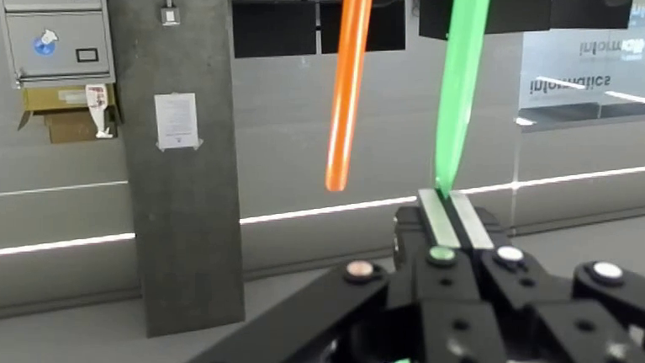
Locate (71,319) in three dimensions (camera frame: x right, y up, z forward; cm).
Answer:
(-151.4, -82.8, 352.7)

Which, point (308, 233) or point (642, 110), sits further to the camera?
point (642, 110)

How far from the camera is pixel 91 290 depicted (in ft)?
12.132

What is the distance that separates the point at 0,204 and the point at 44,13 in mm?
1248

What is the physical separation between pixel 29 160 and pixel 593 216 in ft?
13.988

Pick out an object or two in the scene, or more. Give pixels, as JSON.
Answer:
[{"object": "green straw", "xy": [462, 48]}]

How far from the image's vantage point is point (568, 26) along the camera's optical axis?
393.6 centimetres

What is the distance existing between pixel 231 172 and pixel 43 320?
4.810ft

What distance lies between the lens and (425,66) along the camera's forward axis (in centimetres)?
400.6

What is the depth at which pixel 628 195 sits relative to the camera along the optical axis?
4878 millimetres

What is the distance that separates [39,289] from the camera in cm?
360.2

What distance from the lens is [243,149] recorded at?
3803mm

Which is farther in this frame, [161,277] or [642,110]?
[642,110]

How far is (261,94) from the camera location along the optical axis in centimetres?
371.4

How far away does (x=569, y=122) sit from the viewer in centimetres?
453.4

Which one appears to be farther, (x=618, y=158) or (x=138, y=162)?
(x=618, y=158)

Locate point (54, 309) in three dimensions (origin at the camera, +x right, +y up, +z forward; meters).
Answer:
(-1.671, -0.794, 3.647)

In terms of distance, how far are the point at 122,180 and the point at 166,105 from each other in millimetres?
680
